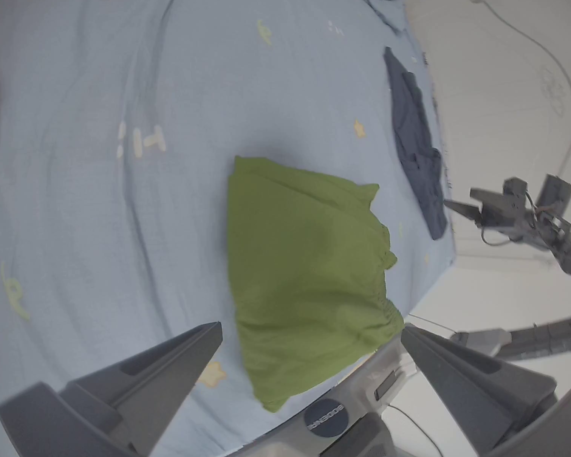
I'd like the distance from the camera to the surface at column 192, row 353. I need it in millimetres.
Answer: 68
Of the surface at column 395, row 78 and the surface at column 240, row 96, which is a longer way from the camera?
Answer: surface at column 395, row 78
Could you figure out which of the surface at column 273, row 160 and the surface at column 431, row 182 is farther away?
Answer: surface at column 431, row 182
